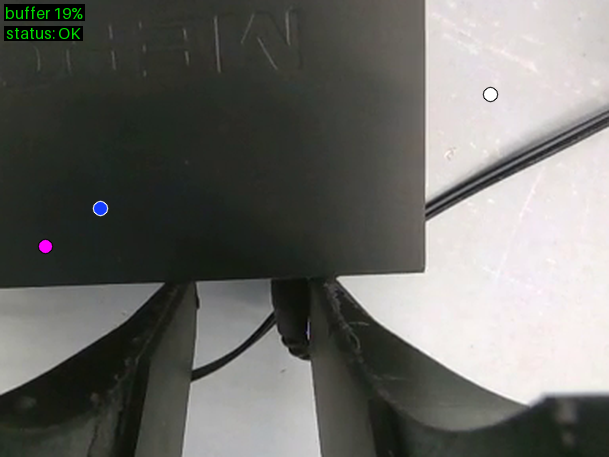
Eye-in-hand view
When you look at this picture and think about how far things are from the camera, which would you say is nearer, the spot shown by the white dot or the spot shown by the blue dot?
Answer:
The spot shown by the blue dot.
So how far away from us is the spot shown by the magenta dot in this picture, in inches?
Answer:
Around 5.2 inches.
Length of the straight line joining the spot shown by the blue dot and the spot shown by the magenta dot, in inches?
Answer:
Around 0.6 inches.
